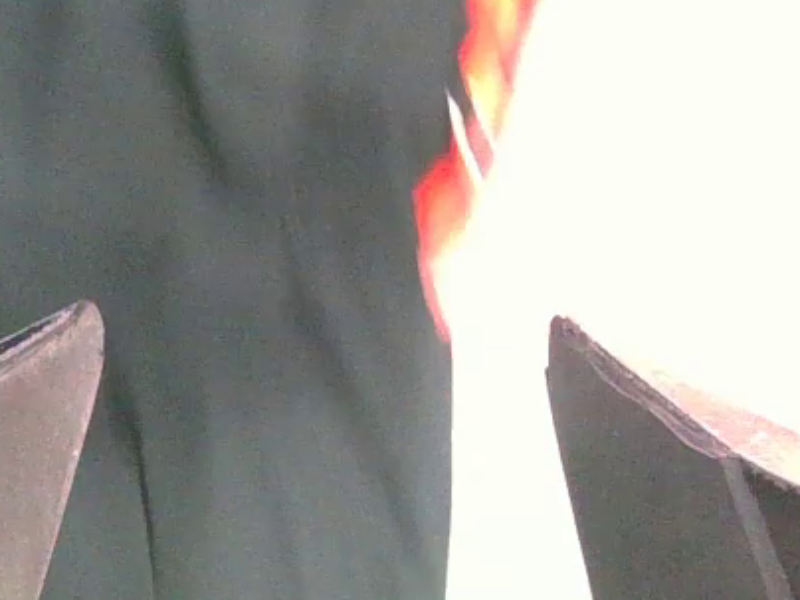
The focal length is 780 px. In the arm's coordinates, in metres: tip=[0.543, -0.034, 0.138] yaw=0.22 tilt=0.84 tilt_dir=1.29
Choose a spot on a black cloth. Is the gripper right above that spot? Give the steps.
Black cloth: pixel (98, 28)
Where the gripper would land: (163, 233)
Error right in the picture ≈ -0.018 m
Error up in the picture ≈ 0.065 m
Picture right, in the arm's axes = (cos(yaw), sin(yaw)) = (cos(0.22), sin(0.22)) = (0.976, 0.218)
Picture up, in the arm's axes = (-sin(yaw), cos(yaw)) = (-0.218, 0.976)
Move = error right · picture right + error up · picture up = -0.018 · (0.976, 0.218) + 0.065 · (-0.218, 0.976) = (-0.032, 0.060) m
Target = tip + move = (0.543, -0.034) + (-0.032, 0.060) = (0.511, 0.026) m
Distance to move = √((-0.032)² + 0.060²) = 0.068 m
Lined up (within 0.02 m)? 0.068 ≥ 0.02, so no
